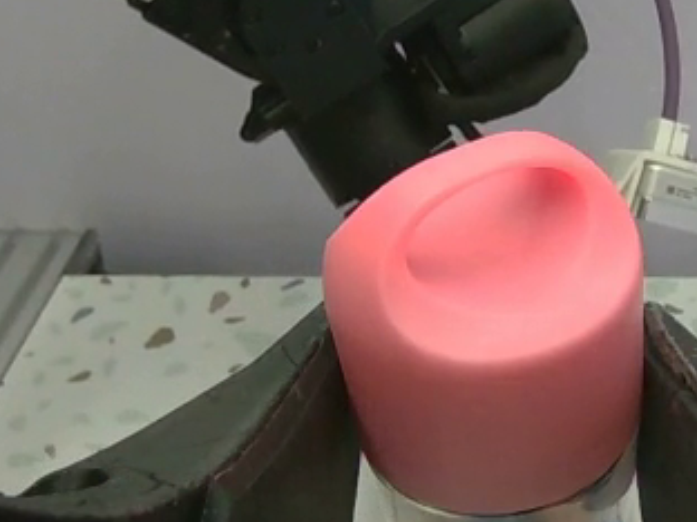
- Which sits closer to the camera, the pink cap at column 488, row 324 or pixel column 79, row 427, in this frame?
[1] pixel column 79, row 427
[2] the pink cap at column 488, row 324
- [2] the pink cap at column 488, row 324
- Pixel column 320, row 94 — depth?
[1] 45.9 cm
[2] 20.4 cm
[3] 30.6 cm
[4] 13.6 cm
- [3] 30.6 cm
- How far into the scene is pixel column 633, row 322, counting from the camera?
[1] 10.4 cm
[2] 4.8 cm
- [1] 10.4 cm
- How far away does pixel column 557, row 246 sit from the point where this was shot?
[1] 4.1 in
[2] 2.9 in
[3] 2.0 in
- [1] 4.1 in
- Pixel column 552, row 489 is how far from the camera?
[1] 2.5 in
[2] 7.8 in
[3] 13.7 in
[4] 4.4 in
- [4] 4.4 in
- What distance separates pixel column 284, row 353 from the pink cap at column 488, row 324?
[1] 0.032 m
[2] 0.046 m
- [1] 0.032 m
